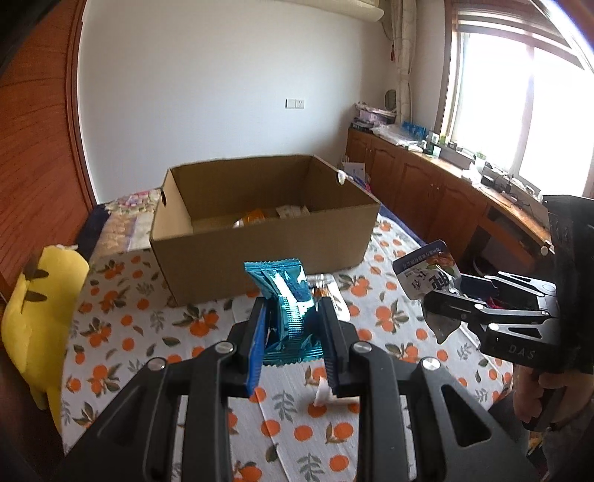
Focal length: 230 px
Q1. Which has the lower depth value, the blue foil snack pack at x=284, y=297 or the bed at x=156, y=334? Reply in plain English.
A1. The blue foil snack pack is nearer.

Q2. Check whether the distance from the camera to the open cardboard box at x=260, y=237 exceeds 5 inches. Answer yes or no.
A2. Yes

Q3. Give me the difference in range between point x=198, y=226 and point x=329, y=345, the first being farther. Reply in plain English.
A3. My estimate is 13.8 inches.

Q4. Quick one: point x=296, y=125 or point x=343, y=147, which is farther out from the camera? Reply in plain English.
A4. I think point x=343, y=147.

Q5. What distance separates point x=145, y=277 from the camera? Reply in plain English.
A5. About 12.4 inches.

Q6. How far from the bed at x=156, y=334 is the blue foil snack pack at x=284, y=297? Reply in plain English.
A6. 9.2 inches

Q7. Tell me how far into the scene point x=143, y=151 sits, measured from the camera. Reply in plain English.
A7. Around 58.7 inches.

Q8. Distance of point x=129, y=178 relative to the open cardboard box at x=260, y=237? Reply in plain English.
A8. Around 80.0 inches, point to point.

